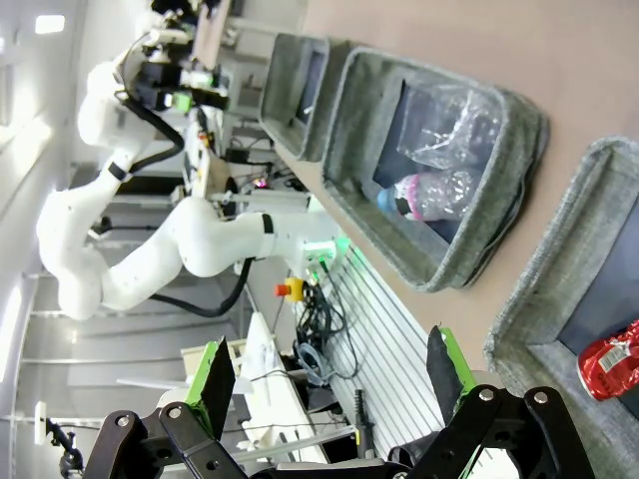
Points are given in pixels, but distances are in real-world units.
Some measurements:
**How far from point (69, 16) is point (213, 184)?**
They're about 358.4 centimeters apart.

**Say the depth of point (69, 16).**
317.2 centimeters from the camera.

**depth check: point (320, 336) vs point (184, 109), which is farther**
I think point (320, 336).

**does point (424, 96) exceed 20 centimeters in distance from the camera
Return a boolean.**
True

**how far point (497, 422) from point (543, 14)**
About 40.2 centimeters apart.

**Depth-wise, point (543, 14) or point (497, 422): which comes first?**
That's point (497, 422).

